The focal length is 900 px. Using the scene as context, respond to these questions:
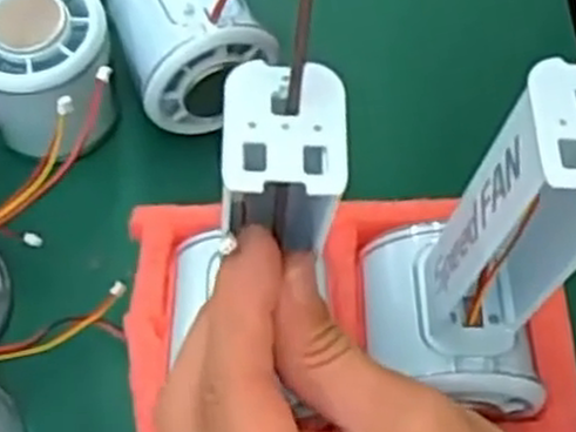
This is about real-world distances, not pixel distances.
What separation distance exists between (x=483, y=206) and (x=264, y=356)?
7.1 cm

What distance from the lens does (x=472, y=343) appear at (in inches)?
10.71

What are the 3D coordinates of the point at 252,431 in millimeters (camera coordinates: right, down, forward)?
(-7, 46, 190)

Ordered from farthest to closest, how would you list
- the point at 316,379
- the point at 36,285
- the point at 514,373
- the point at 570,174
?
the point at 36,285, the point at 514,373, the point at 316,379, the point at 570,174

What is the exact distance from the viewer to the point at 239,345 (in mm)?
197

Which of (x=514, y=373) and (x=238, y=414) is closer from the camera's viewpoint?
(x=238, y=414)

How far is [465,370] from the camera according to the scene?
0.880 feet

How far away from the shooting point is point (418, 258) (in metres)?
0.286

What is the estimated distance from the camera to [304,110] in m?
0.195

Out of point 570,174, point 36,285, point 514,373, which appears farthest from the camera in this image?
point 36,285

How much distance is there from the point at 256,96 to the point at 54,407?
7.76 inches

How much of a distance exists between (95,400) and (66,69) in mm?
128

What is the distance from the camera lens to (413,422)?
0.205m

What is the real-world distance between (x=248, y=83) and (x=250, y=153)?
1.7 centimetres

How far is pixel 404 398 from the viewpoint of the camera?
20.8 cm

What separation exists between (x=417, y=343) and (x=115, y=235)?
0.141 m

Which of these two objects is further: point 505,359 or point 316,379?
point 505,359

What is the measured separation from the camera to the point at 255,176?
0.611 ft

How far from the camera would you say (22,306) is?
0.341 metres

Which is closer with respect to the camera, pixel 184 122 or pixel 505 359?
pixel 505 359

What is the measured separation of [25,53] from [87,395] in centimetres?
13.3

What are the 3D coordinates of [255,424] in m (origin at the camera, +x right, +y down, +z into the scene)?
(-0.007, 0.044, 0.191)

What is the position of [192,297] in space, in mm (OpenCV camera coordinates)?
(-31, 27, 292)
